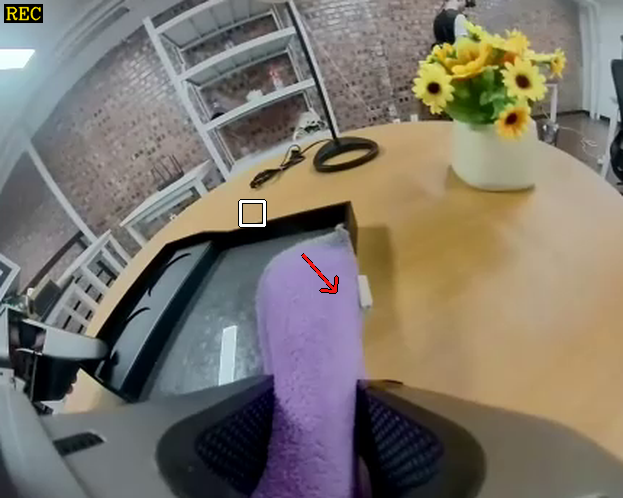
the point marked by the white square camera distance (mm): 383
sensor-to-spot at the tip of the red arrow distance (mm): 95
